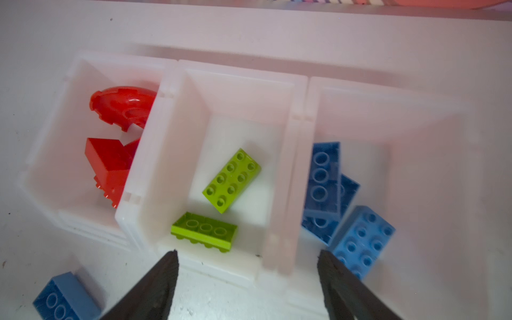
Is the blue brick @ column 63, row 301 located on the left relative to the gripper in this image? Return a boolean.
true
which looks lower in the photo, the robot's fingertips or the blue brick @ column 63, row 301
the blue brick @ column 63, row 301
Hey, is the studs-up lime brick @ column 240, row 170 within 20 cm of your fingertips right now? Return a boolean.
true
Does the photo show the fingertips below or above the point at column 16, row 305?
above
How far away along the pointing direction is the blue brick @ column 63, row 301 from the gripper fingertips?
4.8 cm
